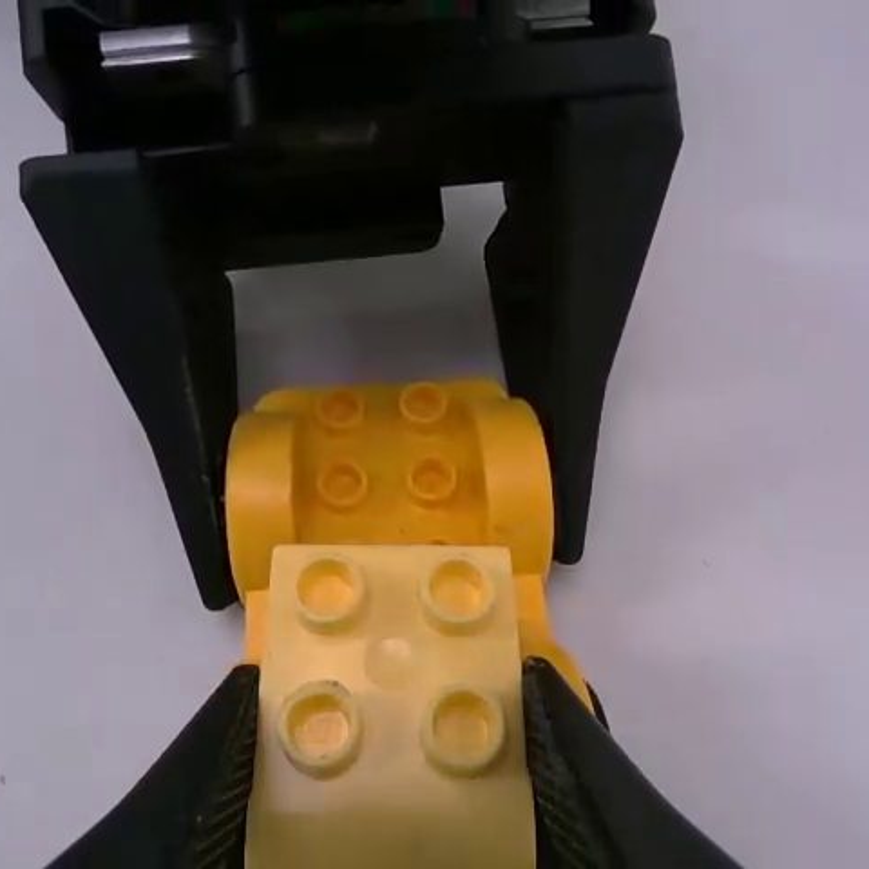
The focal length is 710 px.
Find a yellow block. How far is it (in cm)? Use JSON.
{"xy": [391, 761], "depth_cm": 8.0}
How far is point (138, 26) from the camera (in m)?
0.103
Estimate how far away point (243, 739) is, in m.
0.076
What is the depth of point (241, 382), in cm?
16.7
